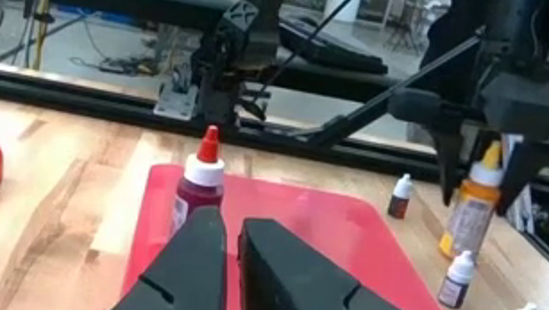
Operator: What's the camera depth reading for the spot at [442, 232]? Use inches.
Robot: roughly 26.0 in
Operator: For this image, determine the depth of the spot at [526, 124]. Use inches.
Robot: roughly 19.0 in
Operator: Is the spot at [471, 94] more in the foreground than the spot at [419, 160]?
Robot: yes
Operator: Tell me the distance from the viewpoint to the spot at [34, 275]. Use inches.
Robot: roughly 15.6 in
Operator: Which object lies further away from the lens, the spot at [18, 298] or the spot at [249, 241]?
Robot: the spot at [18, 298]
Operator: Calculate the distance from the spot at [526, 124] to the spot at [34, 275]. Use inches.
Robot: roughly 15.4 in
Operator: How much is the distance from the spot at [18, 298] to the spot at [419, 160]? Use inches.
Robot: roughly 23.2 in
